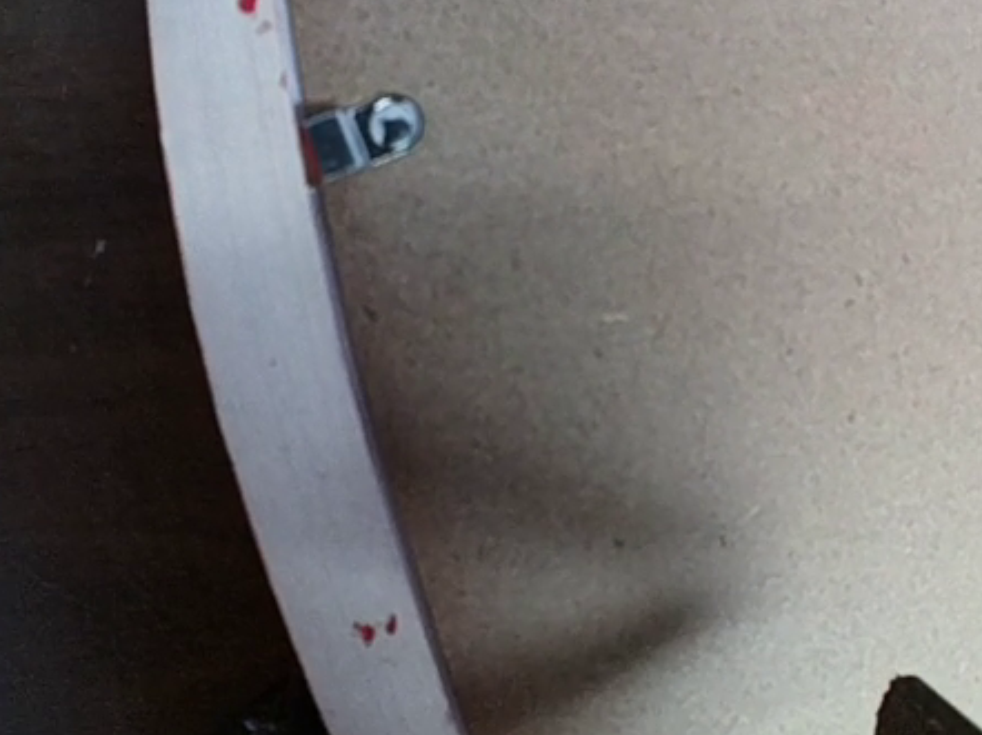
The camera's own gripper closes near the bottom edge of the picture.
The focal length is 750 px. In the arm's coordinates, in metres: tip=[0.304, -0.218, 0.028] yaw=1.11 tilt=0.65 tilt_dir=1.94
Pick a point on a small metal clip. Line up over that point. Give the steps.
Small metal clip: pixel (349, 138)
Going straight down, the gripper lands at: (563, 691)
Gap right in the image ≈ -0.032 m
Gap up in the image ≈ 0.078 m
Image right, in the arm's axes = (cos(yaw), sin(yaw)) = (cos(1.11), sin(1.11)) = (0.445, 0.896)
Image up, in the arm's axes = (-sin(yaw), cos(yaw)) = (-0.896, 0.445)
Move = gap right * image right + gap up * image up = -0.032 * (0.445, 0.896) + 0.078 * (-0.896, 0.445) = (-0.084, 0.006) m
Goal = tip + move = (0.304, -0.218) + (-0.084, 0.006) = (0.220, -0.212) m
Distance to move = sqrt((-0.084)^2 + 0.006^2) = 0.084 m
Lined up to begin with (within 0.02 m)? 0.084 >= 0.02, so no
